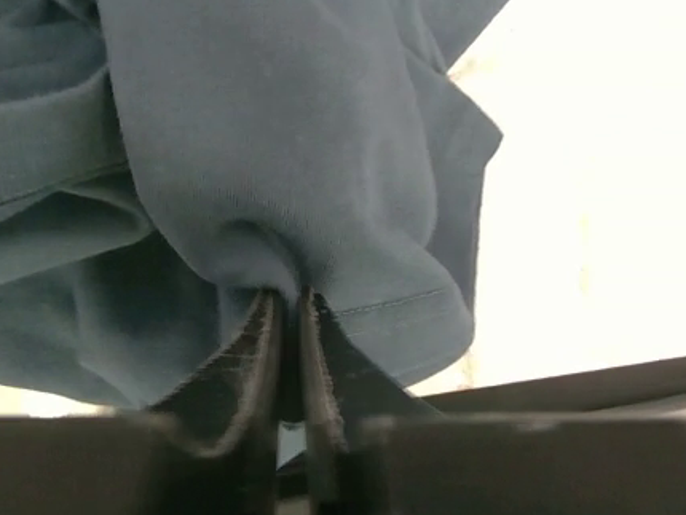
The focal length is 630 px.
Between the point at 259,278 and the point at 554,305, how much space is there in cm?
25.4

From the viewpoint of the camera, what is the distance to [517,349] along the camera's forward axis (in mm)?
342

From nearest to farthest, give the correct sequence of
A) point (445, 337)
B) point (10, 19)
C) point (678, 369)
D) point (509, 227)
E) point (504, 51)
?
point (10, 19)
point (445, 337)
point (504, 51)
point (509, 227)
point (678, 369)

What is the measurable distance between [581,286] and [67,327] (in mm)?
284

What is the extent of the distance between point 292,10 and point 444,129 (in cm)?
11.2

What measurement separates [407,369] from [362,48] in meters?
0.087

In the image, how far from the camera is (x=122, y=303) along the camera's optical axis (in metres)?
0.165

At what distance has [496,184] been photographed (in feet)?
1.004

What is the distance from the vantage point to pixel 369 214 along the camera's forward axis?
147mm

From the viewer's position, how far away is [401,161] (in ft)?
0.547

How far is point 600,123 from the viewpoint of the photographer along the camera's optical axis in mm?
343

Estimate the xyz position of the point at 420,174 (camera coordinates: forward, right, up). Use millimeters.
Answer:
(176, 21, 23)

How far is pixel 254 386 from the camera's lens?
0.090 metres

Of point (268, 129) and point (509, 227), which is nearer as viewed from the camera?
point (268, 129)

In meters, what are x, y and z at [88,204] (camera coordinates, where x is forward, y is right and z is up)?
(0.143, -0.060, 0.012)

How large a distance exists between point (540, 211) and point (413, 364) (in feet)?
0.584

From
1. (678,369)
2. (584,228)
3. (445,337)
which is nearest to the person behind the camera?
(445,337)

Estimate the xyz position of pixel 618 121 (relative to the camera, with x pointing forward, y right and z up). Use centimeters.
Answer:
(35.1, 15.2, 7.5)

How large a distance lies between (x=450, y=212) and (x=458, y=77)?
0.070m

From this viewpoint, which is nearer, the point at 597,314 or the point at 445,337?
the point at 445,337

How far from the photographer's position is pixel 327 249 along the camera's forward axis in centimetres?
14.1

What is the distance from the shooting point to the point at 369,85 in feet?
0.486

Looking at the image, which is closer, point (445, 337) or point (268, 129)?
point (268, 129)
